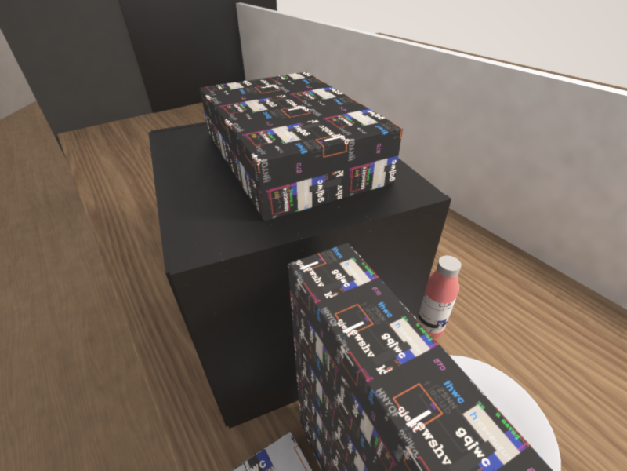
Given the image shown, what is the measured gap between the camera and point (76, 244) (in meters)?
1.769

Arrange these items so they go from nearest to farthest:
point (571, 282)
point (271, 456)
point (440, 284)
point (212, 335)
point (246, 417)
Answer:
point (212, 335), point (271, 456), point (246, 417), point (440, 284), point (571, 282)

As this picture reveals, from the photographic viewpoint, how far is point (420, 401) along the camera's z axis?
0.194 m

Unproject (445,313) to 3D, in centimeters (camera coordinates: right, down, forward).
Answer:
(19.7, 11.6, 52.7)

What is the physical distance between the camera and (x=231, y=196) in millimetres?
367

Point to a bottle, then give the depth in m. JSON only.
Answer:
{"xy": [440, 296], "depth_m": 0.504}

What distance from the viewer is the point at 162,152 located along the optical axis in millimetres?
446

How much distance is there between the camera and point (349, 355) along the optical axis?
21.6cm

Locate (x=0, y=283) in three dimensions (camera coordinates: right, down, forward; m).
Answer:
(-1.388, 0.214, 1.570)

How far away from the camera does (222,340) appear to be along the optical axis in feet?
1.159

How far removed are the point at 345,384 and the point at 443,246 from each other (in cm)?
56.4

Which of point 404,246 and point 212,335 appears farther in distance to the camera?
point 404,246

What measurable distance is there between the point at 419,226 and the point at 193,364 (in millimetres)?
396

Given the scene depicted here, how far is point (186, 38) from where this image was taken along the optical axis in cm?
126.7

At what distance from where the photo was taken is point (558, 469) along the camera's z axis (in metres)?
0.406

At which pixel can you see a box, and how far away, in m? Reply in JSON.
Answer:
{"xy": [299, 141], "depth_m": 0.322}

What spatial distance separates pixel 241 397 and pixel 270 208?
0.819 ft

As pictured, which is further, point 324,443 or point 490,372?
point 490,372
